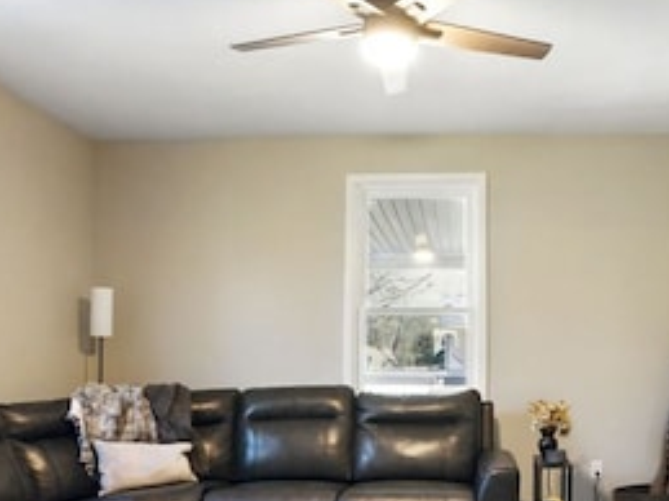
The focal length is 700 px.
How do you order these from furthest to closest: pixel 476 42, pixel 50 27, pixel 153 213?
pixel 153 213, pixel 50 27, pixel 476 42

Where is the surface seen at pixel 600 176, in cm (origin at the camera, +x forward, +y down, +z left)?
(475, -50, -187)

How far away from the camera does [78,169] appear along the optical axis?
17.1 ft

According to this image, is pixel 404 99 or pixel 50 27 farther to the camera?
pixel 404 99

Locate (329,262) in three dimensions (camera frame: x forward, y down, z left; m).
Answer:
(4.98, 0.10, 0.00)

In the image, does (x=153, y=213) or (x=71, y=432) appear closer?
(x=71, y=432)

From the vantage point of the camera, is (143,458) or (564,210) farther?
(564,210)

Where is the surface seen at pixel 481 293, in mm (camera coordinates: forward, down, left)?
(4743, 305, -1039)

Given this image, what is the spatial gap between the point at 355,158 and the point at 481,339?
1538mm

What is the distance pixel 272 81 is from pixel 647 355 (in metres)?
2.97

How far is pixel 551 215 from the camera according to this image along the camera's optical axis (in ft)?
15.6

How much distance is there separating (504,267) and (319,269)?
4.26ft

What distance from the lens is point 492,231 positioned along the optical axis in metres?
4.81

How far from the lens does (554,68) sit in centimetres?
368

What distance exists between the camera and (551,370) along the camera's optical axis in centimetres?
460

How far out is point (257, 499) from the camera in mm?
3667

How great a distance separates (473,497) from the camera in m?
3.53

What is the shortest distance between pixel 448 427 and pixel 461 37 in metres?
2.34

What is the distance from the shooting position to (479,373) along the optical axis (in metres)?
4.68

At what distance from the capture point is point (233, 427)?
4.37 meters

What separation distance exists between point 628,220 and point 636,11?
1969 millimetres

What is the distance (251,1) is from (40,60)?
4.62ft

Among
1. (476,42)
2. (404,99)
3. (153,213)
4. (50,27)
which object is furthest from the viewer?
(153,213)
